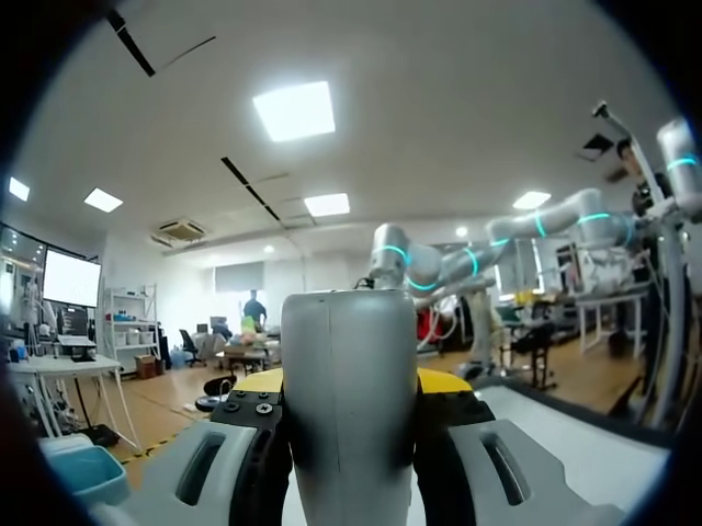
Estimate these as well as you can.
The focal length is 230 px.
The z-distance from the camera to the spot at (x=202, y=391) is 2.4 metres.
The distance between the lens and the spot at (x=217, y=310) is 4.5 metres.
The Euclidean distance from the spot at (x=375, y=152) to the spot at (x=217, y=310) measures 4.5 metres.
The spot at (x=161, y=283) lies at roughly 3.6 metres from the camera.
